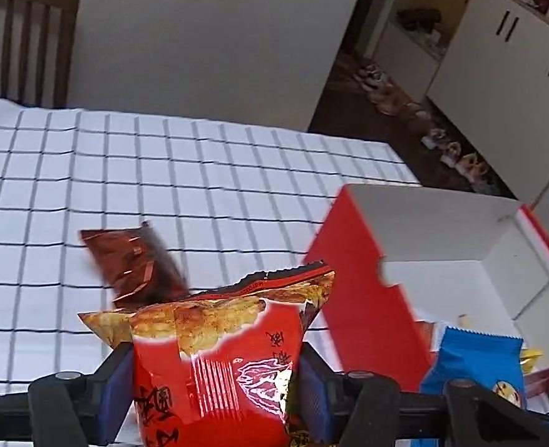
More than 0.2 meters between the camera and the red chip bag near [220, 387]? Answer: No
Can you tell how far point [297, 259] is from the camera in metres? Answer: Roughly 0.469 meters
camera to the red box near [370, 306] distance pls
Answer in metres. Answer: Roughly 0.360 meters
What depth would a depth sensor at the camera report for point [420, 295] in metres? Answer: Roughly 0.487 meters
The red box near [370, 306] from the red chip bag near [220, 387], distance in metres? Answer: Roughly 0.252 meters
